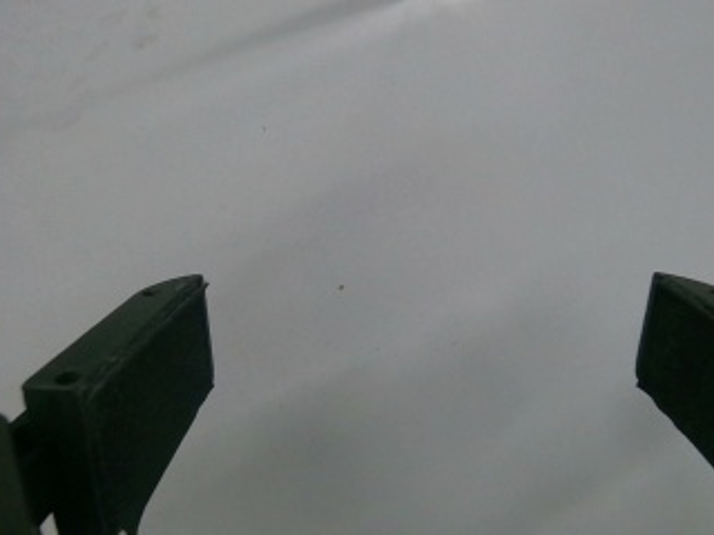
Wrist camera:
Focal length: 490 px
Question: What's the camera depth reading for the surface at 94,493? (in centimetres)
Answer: 6.3cm

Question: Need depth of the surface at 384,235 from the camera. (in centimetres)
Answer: 15.7cm

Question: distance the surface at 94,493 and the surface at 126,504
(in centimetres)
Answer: 0.8cm

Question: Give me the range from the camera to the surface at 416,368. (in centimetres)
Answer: 13.3cm

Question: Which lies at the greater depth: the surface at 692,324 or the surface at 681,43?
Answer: the surface at 681,43

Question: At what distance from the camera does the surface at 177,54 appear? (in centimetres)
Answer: 22.0cm

